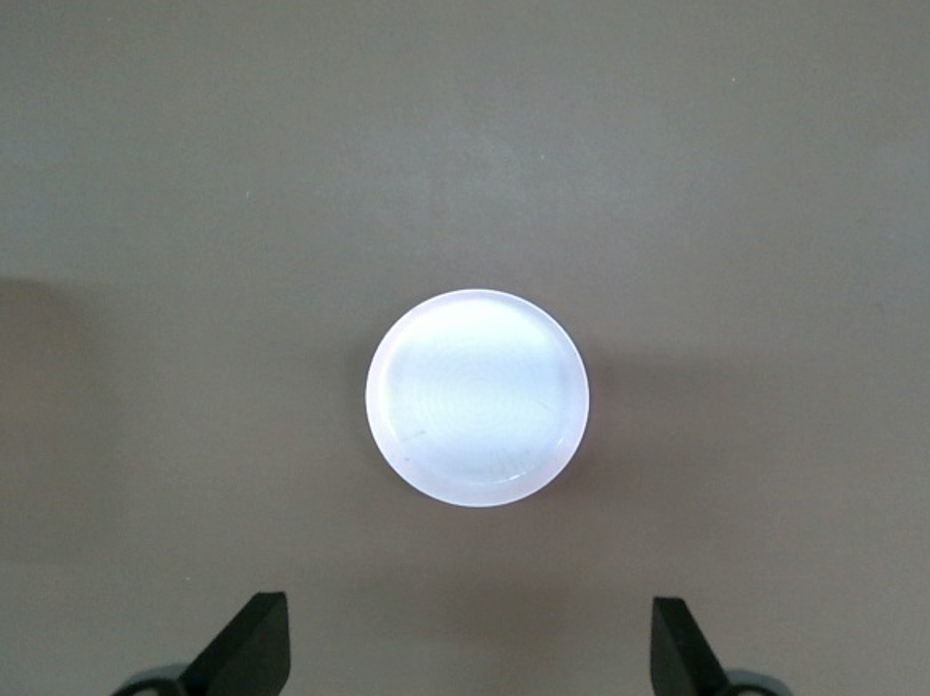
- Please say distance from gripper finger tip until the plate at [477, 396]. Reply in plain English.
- Straight-line range from the fingertips to the plate at [477, 396]: 0.369 m.
